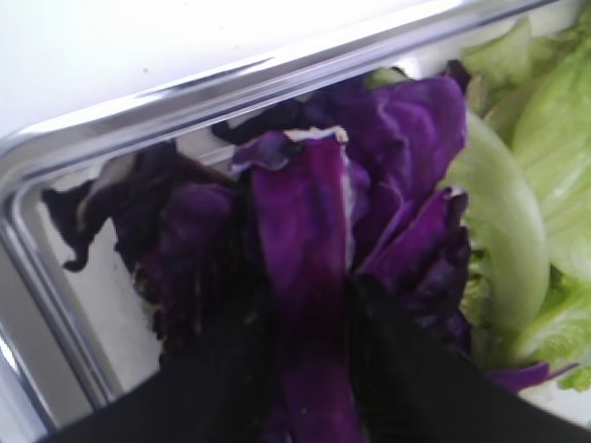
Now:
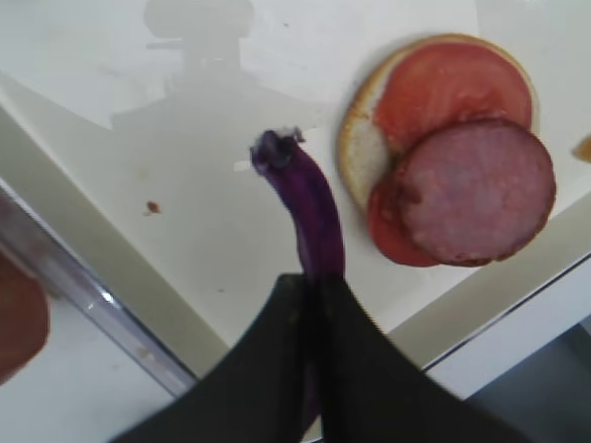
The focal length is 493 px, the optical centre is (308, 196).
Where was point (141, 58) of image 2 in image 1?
out of view
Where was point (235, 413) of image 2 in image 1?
on the gripper
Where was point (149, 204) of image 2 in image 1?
out of view
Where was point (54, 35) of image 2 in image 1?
out of view
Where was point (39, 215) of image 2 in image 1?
out of view
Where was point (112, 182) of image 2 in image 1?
out of view
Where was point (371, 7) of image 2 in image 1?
out of view
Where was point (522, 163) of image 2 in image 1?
out of view
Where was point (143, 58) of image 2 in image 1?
out of view
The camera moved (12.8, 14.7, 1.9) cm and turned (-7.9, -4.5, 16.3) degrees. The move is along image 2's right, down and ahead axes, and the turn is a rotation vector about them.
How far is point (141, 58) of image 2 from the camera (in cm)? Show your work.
In image 1: out of view, so can't triangulate
Estimated depth: about 18.6 cm
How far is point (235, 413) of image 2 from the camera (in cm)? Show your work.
In image 1: it moves with the camera, so can't triangulate
Estimated depth: about 6.3 cm
